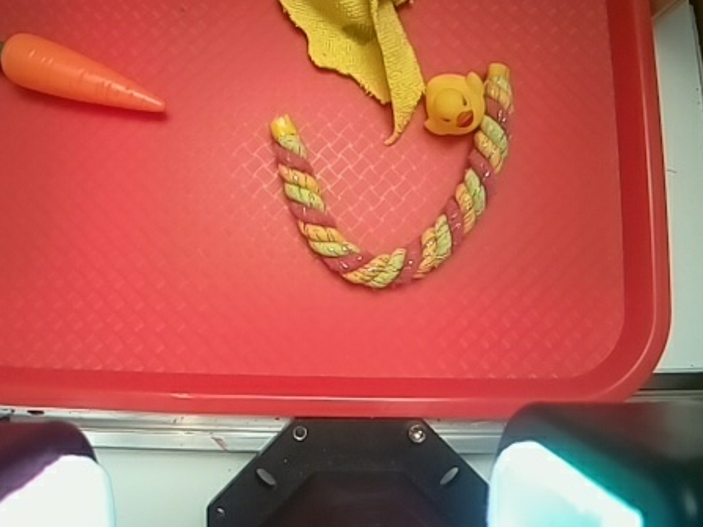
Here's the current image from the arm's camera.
Please identify which of pixel x=526, y=139 and pixel x=82, y=397 is nearest the camera. -> Pixel x=82, y=397.
Tell me how far into the scene pixel x=175, y=255 sits, measured from the camera. -> ~28.3 cm.
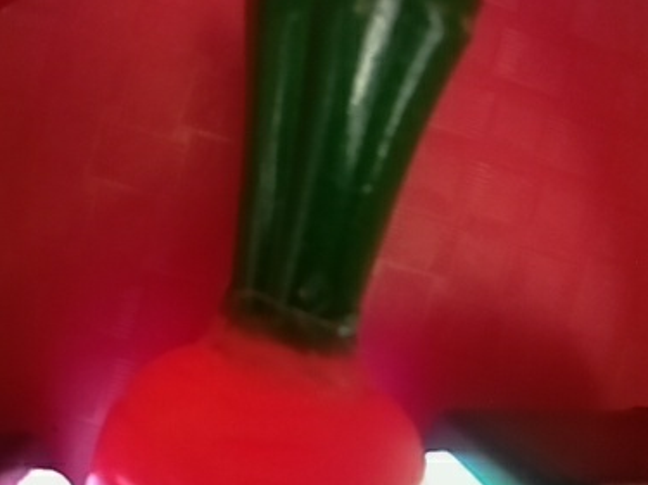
Tell me how far into the scene pixel x=180, y=202 sits, measured from the camera. -> ~7.4 cm.
